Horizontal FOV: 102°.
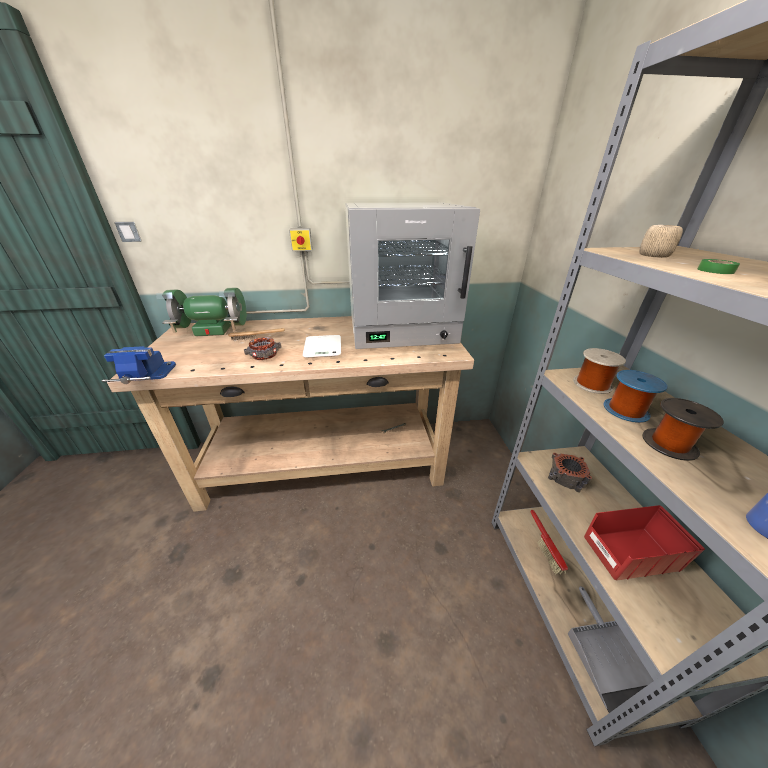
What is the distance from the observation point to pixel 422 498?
180.9 centimetres

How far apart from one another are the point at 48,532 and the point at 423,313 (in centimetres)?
222.3

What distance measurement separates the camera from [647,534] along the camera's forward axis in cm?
106.3

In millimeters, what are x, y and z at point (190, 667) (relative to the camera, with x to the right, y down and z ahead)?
(-727, 1065, 1173)

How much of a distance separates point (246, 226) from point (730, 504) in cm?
196.2

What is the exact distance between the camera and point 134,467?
2.005 metres

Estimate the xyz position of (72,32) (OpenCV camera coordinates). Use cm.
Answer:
(-114.0, -128.6, 114.2)

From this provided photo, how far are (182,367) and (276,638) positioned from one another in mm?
1169

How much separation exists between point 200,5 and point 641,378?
6.539 feet

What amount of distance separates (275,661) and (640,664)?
1.323 m

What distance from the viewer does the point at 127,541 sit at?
1588 millimetres

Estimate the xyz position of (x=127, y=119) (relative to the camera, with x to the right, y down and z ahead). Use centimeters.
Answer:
(-105.4, -108.6, 128.2)

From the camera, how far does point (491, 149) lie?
149.7 cm

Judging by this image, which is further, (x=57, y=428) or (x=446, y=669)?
(x=57, y=428)

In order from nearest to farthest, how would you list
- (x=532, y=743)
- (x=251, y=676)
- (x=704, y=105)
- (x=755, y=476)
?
(x=755, y=476), (x=704, y=105), (x=532, y=743), (x=251, y=676)

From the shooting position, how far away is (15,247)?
1439 millimetres

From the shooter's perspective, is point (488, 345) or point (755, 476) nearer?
point (755, 476)

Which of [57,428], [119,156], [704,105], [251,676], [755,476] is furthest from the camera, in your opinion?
[57,428]

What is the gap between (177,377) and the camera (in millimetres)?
1251

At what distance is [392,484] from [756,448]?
148.5cm

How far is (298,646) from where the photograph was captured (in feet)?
4.025

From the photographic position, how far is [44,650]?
3.987ft

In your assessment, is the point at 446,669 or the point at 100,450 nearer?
the point at 446,669
